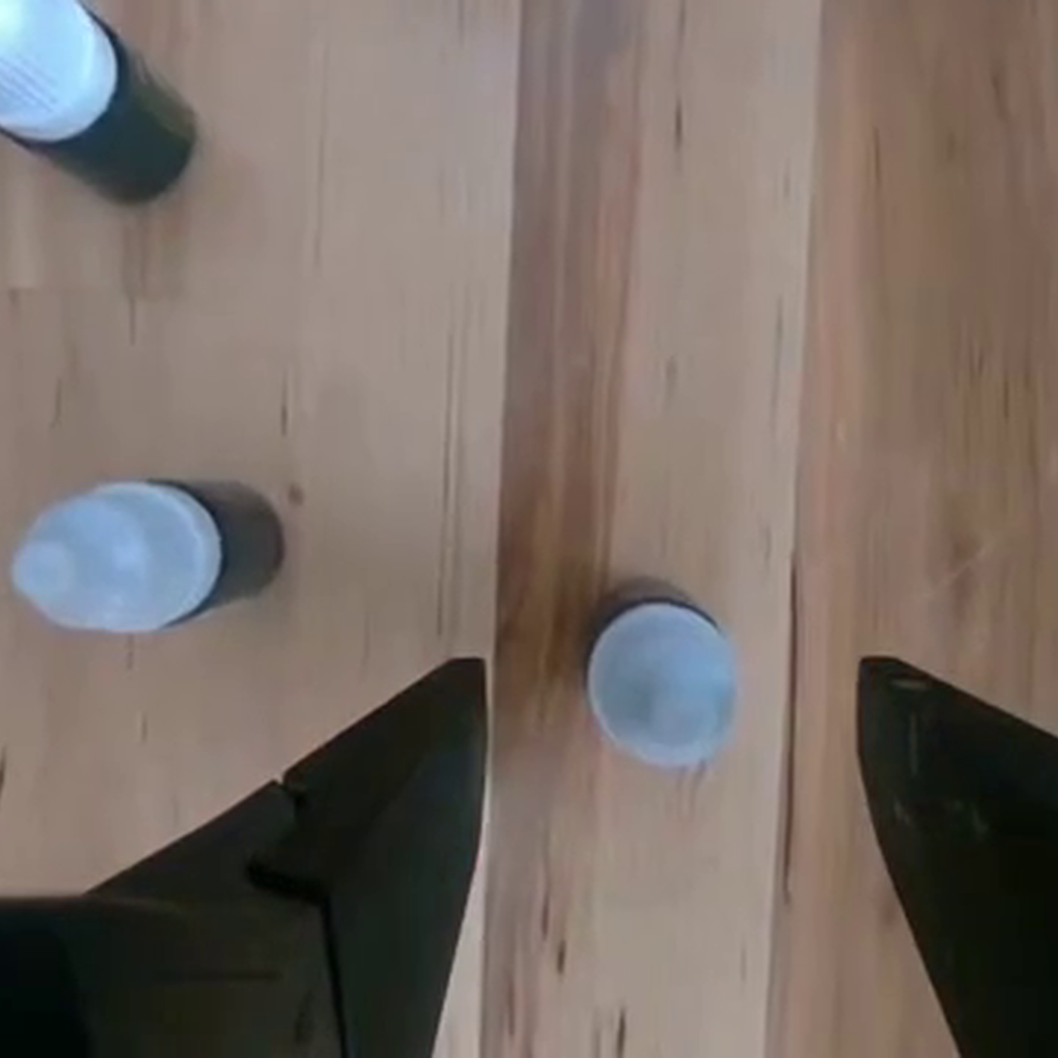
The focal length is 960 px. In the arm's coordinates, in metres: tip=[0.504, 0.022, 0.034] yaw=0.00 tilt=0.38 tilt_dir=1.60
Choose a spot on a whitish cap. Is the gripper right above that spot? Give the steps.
Whitish cap: pixel (662, 683)
Spot straight below the gripper: (679, 695)
Gap right in the image ≈ -0.002 m
Gap up in the image ≈ 0.002 m
Image right, in the arm's axes = (cos(yaw), sin(yaw)) = (cos(0.00), sin(0.00)) = (1.000, 0.000)
Image up, in the arm's axes = (-sin(yaw), cos(yaw)) = (0.000, 1.000)
Move = gap right * image right + gap up * image up = -0.002 * (1.000, 0.000) + 0.002 * (0.000, 1.000) = (-0.002, 0.002) m
Goal = tip + move = (0.504, 0.022) + (-0.002, 0.002) = (0.502, 0.024) m
Length of the move = sqrt((-0.002)^2 + 0.002^2) = 0.003 m
Lined up (within 0.02 m)? 0.003 < 0.02, so yes
